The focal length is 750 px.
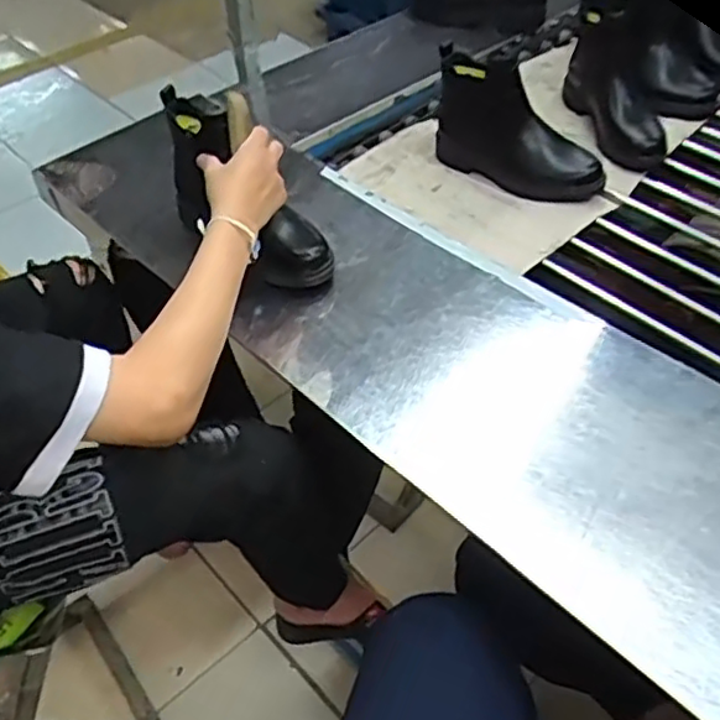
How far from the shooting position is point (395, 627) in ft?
2.254

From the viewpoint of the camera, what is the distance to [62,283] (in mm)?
964

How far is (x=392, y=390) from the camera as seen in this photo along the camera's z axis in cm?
75.9

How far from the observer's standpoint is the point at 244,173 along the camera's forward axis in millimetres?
805

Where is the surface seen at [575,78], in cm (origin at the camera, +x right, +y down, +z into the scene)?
(31.2, -40.6, 108.7)

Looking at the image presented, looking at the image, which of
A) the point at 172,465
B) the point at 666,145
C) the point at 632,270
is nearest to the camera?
the point at 172,465

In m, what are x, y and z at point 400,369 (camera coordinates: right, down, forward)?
(0.042, 0.010, 0.781)

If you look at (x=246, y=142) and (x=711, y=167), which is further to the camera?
(x=711, y=167)

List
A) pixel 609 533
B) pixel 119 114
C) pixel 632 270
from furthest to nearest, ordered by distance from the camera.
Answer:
pixel 119 114
pixel 632 270
pixel 609 533

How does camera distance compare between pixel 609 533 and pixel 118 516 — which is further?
pixel 118 516

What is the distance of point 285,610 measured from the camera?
110.3 centimetres

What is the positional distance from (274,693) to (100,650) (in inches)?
12.17

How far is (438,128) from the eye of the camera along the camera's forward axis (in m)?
1.108

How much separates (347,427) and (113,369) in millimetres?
230

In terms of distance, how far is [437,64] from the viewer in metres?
1.066

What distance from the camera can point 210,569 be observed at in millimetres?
1413

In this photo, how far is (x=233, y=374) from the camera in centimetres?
124.9

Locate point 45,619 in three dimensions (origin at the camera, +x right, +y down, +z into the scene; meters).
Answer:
(-0.354, 0.292, 0.848)

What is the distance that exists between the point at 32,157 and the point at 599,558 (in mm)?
2279

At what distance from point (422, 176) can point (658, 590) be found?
680 mm

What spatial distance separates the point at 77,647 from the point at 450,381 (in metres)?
0.904

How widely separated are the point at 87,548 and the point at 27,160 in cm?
197.9
